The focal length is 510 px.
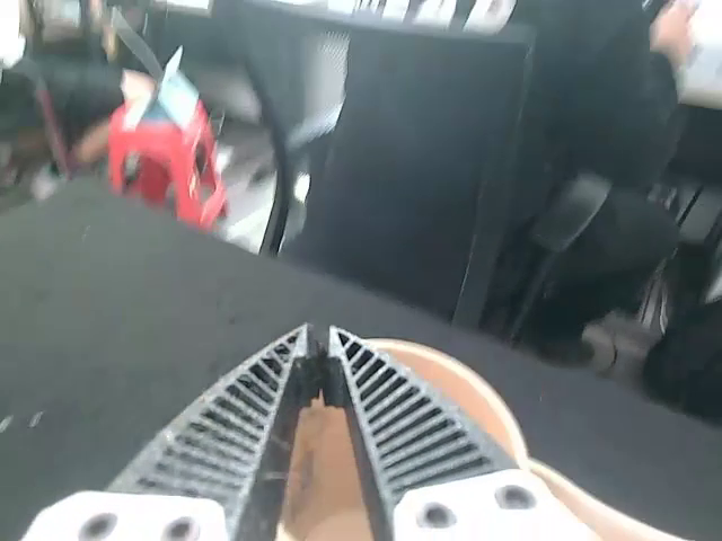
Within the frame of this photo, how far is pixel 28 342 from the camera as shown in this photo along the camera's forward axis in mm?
422

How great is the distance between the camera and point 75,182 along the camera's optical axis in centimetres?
64.4

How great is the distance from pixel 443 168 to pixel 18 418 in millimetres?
443

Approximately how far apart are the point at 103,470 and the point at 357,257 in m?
0.424

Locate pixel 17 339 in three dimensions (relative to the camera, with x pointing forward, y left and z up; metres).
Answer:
(0.424, 0.278, -0.063)

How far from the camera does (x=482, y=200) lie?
0.548 metres

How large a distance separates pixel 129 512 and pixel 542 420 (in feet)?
1.141

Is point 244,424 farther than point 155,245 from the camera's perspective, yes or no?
No

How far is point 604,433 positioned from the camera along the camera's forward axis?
1.183ft

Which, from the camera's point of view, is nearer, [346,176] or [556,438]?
[556,438]

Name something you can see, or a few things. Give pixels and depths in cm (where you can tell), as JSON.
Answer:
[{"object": "red stool", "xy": [182, 158], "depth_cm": 133.8}, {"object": "dark chair", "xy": [570, 214]}, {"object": "big black panel", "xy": [430, 158], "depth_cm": 56.1}]

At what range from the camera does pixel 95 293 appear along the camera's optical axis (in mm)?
473

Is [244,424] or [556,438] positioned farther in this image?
[556,438]

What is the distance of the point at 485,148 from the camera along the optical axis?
0.520m

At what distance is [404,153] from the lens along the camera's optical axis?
0.577 m

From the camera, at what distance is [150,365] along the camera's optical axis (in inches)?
15.85

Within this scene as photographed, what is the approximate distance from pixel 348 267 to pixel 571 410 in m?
0.386

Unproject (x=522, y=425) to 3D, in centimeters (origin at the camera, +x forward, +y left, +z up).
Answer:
(36.6, -12.0, -11.6)
